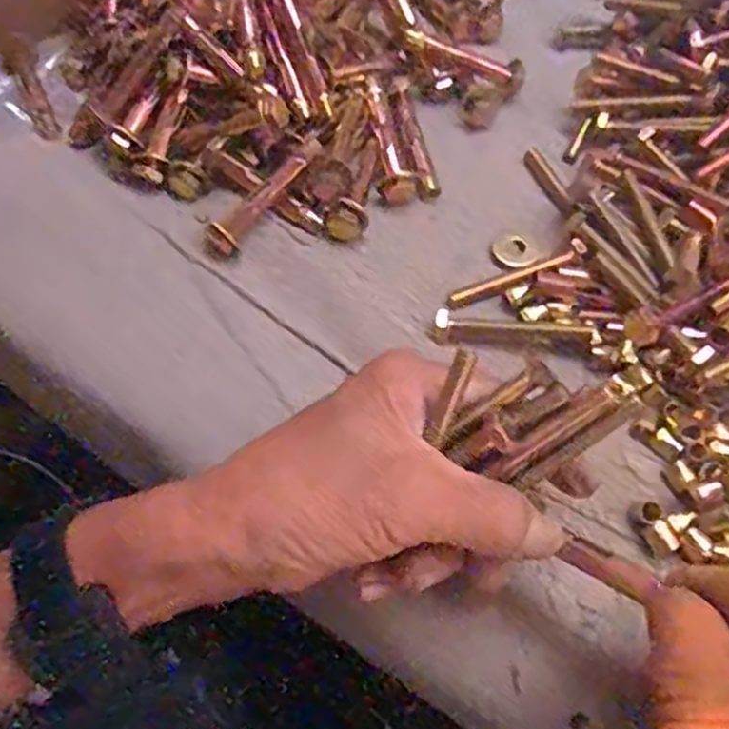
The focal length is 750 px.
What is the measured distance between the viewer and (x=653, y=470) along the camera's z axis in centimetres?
28.1

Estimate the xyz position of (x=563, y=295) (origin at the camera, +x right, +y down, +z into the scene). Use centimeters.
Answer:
(8.4, -2.9, 31.5)

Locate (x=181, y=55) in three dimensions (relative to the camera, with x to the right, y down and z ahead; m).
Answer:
(-0.080, -0.135, 0.330)

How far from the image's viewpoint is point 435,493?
0.716 ft

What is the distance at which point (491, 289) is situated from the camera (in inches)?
12.77

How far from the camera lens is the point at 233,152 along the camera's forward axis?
0.34 metres

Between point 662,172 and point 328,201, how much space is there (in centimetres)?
15.3

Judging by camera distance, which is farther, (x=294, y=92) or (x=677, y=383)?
(x=294, y=92)

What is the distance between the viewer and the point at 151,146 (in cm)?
33.9

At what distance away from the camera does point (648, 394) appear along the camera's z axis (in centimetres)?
29.4

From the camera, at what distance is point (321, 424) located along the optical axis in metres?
0.23

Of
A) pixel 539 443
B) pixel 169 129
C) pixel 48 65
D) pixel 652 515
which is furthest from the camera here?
pixel 48 65

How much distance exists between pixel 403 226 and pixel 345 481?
0.17 m

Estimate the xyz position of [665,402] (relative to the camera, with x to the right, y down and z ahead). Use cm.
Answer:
(11.7, 1.5, 29.0)

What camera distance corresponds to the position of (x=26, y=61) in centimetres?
37.8

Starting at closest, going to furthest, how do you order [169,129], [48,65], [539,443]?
[539,443], [169,129], [48,65]

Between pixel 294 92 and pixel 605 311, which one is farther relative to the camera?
pixel 294 92

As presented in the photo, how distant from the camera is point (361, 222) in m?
0.34

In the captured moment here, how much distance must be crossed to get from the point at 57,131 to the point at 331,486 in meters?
0.24

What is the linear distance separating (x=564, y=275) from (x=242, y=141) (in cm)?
15.7

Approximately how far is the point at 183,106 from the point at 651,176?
21.4 cm

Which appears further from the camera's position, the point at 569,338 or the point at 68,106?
the point at 68,106

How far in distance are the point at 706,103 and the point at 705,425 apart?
159mm
